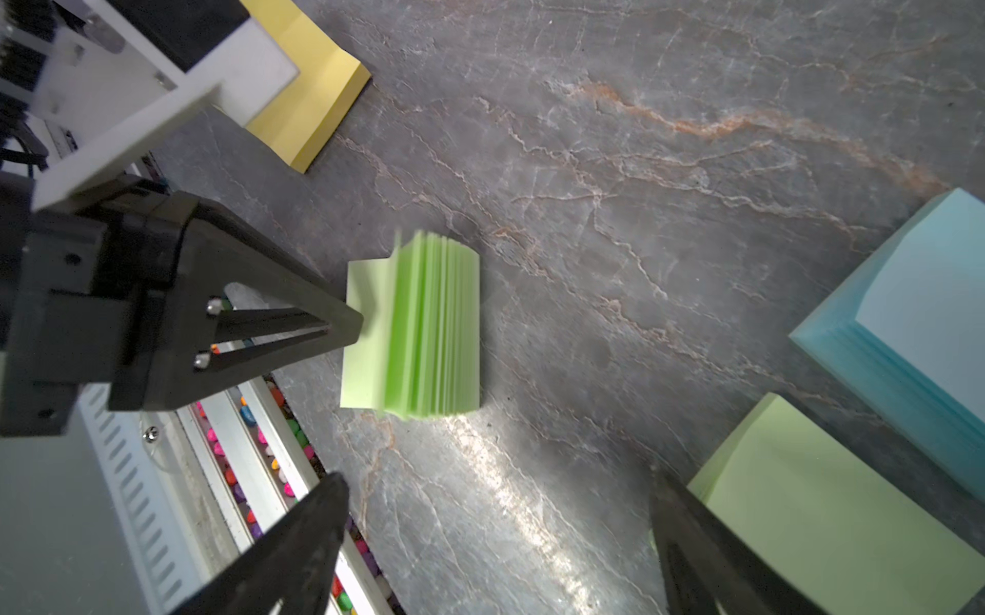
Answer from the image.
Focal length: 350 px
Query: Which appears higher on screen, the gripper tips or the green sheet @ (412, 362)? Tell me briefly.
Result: In the image, the green sheet @ (412, 362) appears higher than the gripper tips.
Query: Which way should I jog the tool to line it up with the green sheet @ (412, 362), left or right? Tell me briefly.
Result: Left, no doubt.
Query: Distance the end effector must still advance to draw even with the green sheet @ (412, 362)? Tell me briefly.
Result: About 61mm along the axis.
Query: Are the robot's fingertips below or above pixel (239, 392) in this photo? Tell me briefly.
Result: In the photo, the robot's fingertips are below pixel (239, 392).
